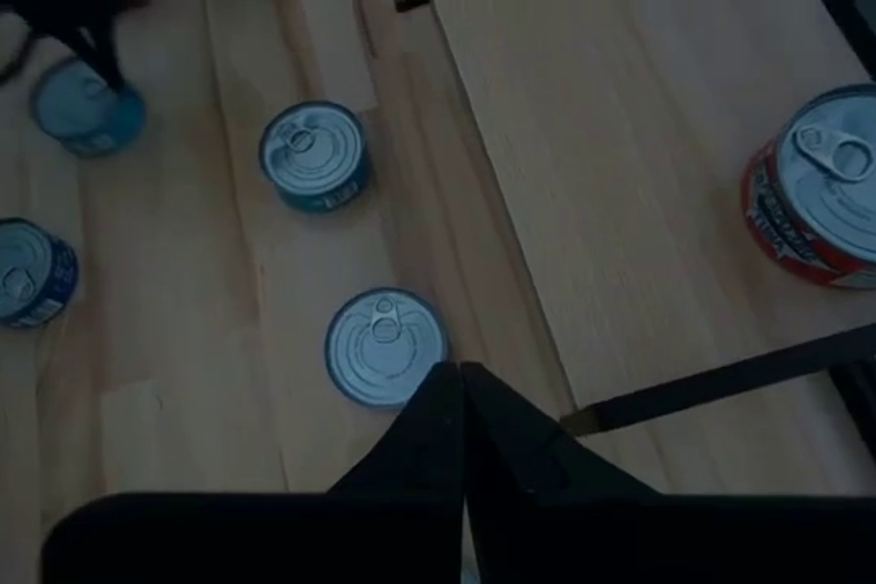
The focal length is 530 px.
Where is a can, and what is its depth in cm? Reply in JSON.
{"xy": [834, 176], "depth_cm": 22.1}
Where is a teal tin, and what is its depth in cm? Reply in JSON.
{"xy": [91, 115], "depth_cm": 44.9}
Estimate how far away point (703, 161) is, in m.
0.263
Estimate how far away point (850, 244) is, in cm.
21.2
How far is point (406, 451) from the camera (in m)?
0.067
